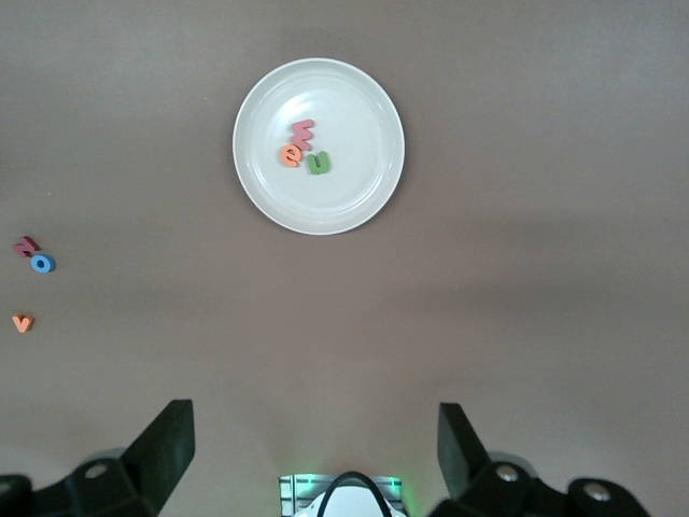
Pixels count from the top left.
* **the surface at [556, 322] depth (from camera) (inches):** 22.4
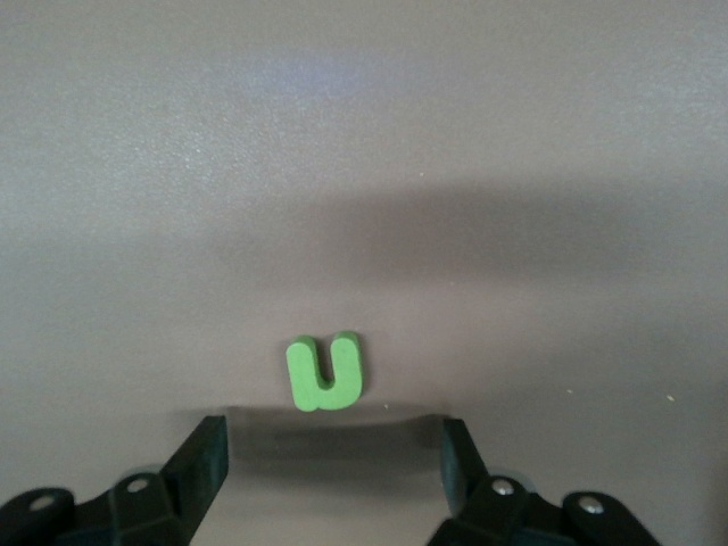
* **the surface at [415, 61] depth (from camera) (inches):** 5.2
